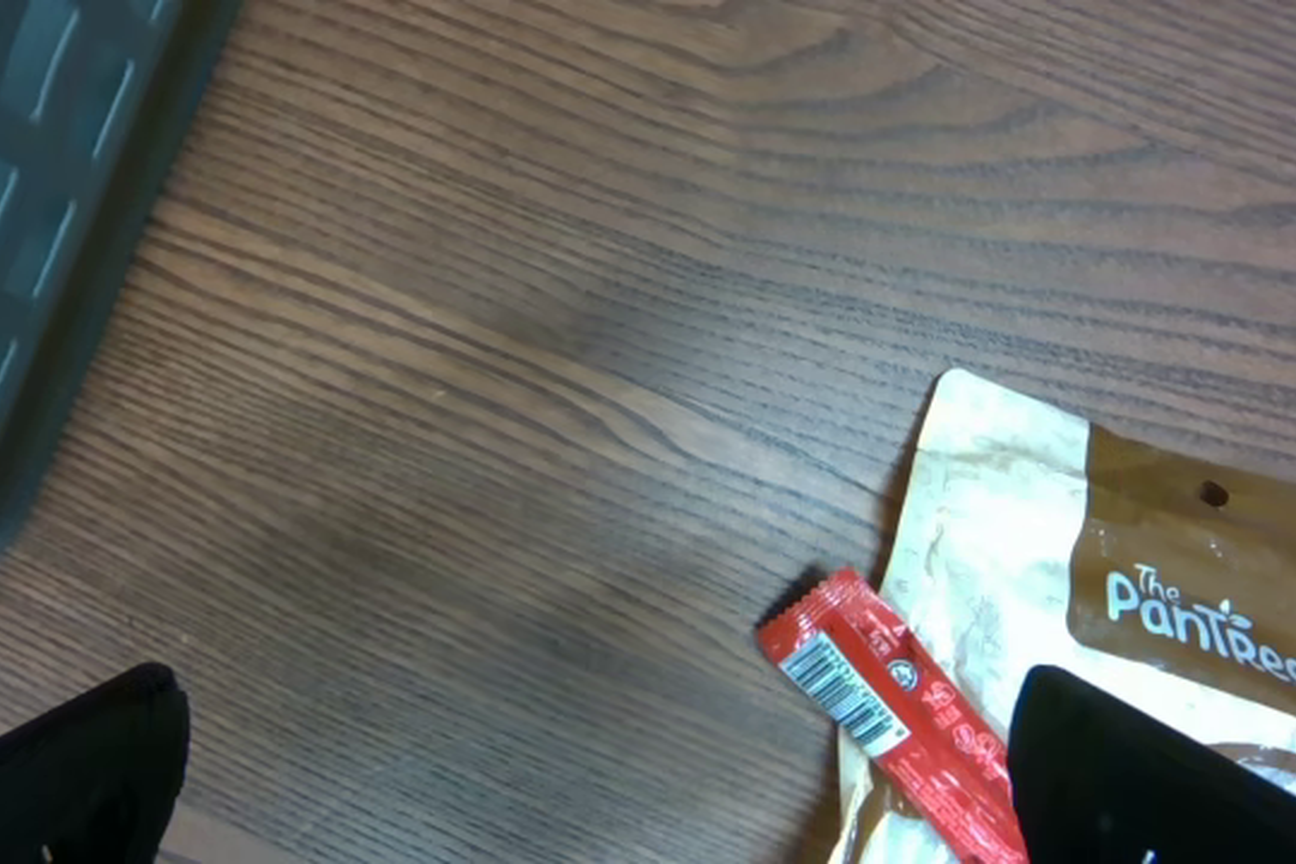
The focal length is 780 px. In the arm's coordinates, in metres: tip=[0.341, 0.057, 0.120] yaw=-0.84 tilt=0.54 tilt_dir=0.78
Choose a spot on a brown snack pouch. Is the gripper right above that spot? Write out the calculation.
Brown snack pouch: pixel (1138, 565)
Going straight down, the gripper lands at: (597, 589)
Error right in the picture ≈ 0.140 m
Error up in the picture ≈ 0.010 m
Picture right, in the arm's axes = (cos(yaw), sin(yaw)) = (cos(-0.84), sin(-0.84)) = (0.667, -0.745)
Picture up, in the arm's axes = (-sin(yaw), cos(yaw)) = (0.745, 0.667)
Move = error right × picture right + error up × picture up = 0.140 × (0.667, -0.745) + 0.010 × (0.745, 0.667) = (0.101, -0.098) m
Goal = tip + move = (0.341, 0.057) + (0.101, -0.098) = (0.442, -0.041) m
Distance to move = √(0.101² + (-0.098)²) = 0.141 m
Lined up (within 0.02 m)? 0.141 ≥ 0.02, so no
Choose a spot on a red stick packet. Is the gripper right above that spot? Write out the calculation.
Red stick packet: pixel (838, 644)
Going straight down, the gripper lands at: (597, 589)
Error right in the picture ≈ 0.064 m
Error up in the picture ≈ -0.012 m
Picture right, in the arm's axes = (cos(yaw), sin(yaw)) = (cos(-0.84), sin(-0.84)) = (0.667, -0.745)
Picture up, in the arm's axes = (-sin(yaw), cos(yaw)) = (0.745, 0.667)
Move = error right × picture right + error up × picture up = 0.064 × (0.667, -0.745) + (-0.012) × (0.745, 0.667) = (0.034, -0.056) m
Goal = tip + move = (0.341, 0.057) + (0.034, -0.056) = (0.375, 0.001) m
Distance to move = √(0.034² + (-0.056)²) = 0.066 m
Lined up (within 0.02 m)? 0.066 ≥ 0.02, so no
